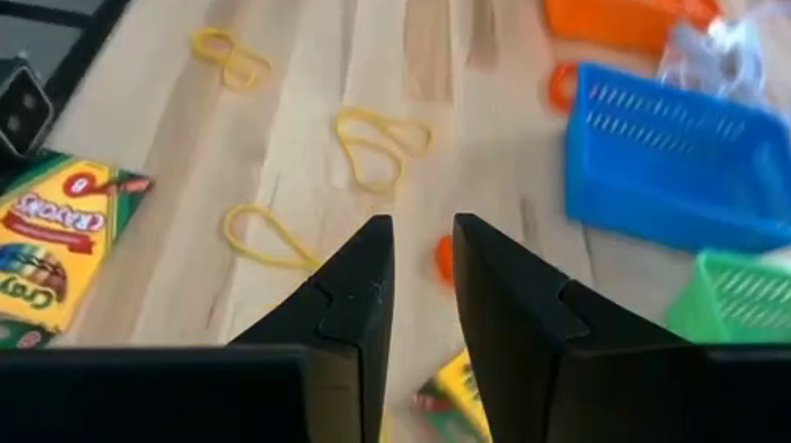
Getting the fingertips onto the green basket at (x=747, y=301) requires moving 0.206m to the right, 0.133m down and 0.161m forward.
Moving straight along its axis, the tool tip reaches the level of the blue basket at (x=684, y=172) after 0.275m.
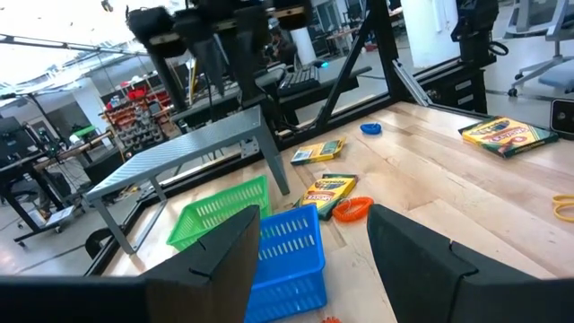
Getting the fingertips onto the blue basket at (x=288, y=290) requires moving 0.012m to the left, 0.144m down and 0.114m forward.
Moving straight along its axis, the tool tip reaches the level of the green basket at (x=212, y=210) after 0.340m.
